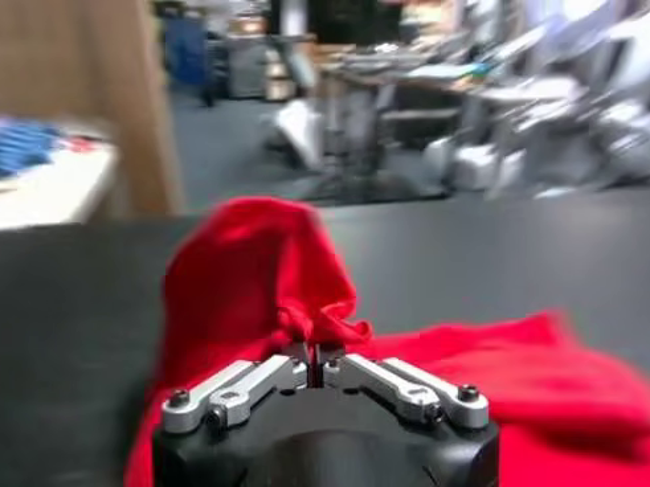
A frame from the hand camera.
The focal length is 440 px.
z offset the point at column 137, row 77 from the point at column 512, row 356	0.62 m
z offset the point at column 123, row 24 from the point at column 0, row 453	0.63 m
z offset the point at column 483, row 147 from the point at column 436, row 217	2.29 m
the point at column 158, row 185 depth from viewpoint	1.05 m
distance from the point at column 436, row 217 to the point at column 0, row 453	0.56 m
